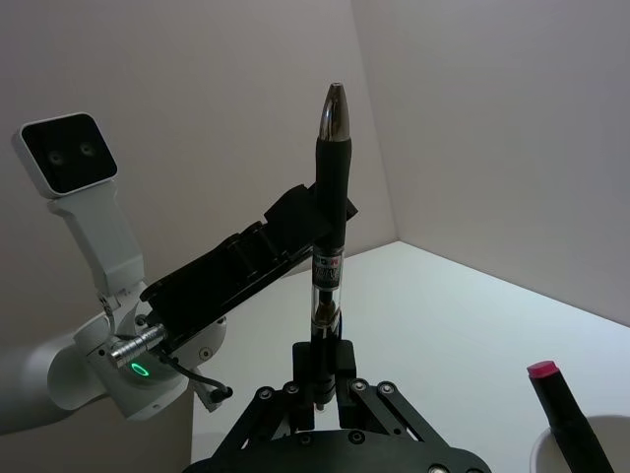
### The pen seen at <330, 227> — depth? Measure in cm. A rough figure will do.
Roughly 14 centimetres from the viewpoint.

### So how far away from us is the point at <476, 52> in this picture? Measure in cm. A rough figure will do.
Depth: 51 centimetres.

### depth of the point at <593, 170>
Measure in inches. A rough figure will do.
That's 16 inches.

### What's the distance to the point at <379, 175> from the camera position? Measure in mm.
847 millimetres, roughly.

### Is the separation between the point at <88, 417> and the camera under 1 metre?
yes

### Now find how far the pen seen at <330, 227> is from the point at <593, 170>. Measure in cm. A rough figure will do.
The distance is about 41 centimetres.

